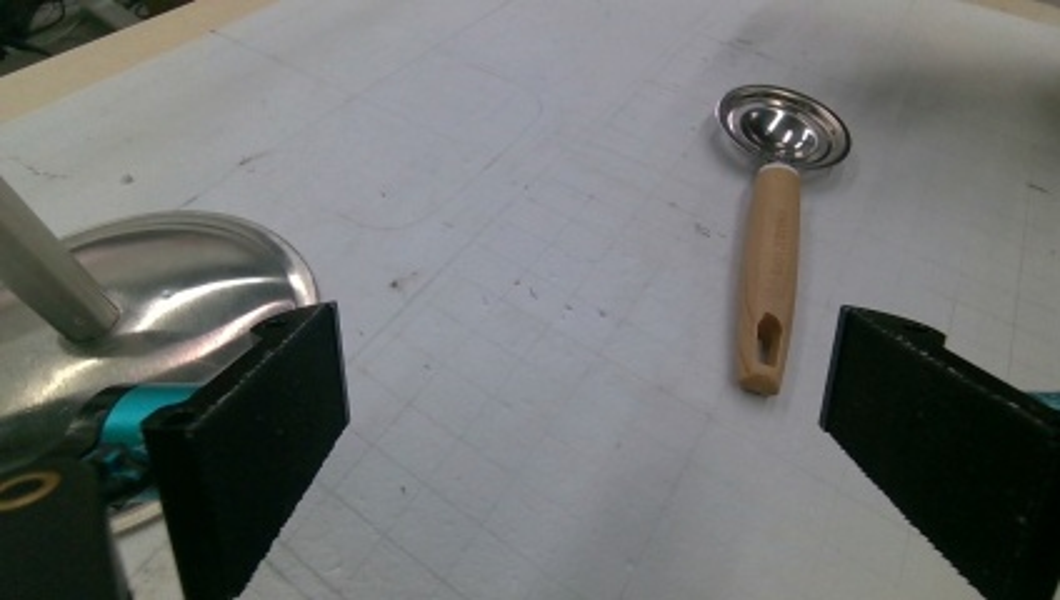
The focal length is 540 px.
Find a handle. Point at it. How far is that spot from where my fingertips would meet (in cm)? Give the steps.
Where the fingertips would meet: at (576, 336), depth ≈ 11.4 cm
Handle: at (771, 243), depth ≈ 23.5 cm
Ahead = object depth - fingertip depth = 23.5 - 11.4 = 12.1 cm
Right of the fingertips ≈ 9.5 cm
Down from the fingertips ≈ -3.2 cm
Distance = sqrt(ahead^2 + right^2 + down^2) = sqrt(12.1^2 + 9.5^2 + (-3.2)^2) = 15.7 cm
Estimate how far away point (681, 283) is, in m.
0.243
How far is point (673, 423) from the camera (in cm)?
20.1
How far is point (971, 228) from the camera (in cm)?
27.5
